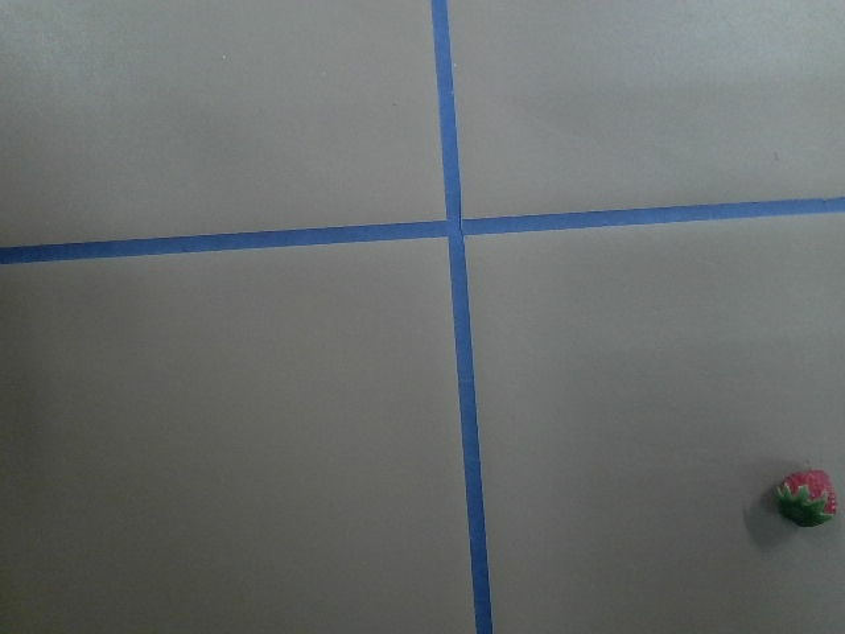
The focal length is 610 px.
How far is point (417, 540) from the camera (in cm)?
36.5
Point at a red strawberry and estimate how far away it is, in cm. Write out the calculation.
Position in the image: (806, 494)
Opposite edges: (802, 472), (811, 524)
Size in the image = sqrt((811 - 802)^2 + (524 - 472)^2) = 53 px
True size ≈ 2.9 cm
Distance = focal length * true size / size in the image = 610 * 2.9 / 53 = 33.4 cm
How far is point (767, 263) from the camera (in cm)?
38.0
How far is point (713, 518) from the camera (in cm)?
37.2
